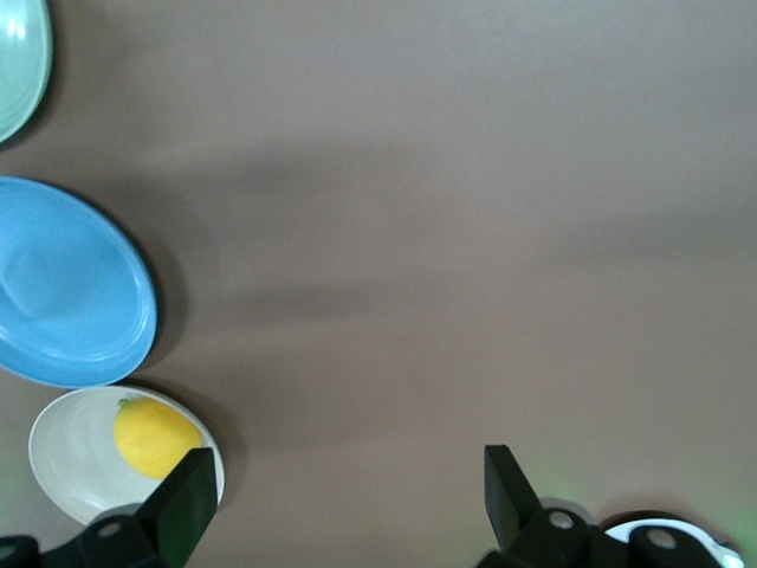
Pulling the glossy blue plate near <77, 295> toward the side edge of the photo it's farthest from: right or left?
=> Right.
To drop the glossy blue plate near <77, 295> out of the shot soonest, which way should the camera pan, left or right?
=> Right.
Which half of the photo should I crop off to remove the lemon near <154, 437>, right or left?
=> Left.
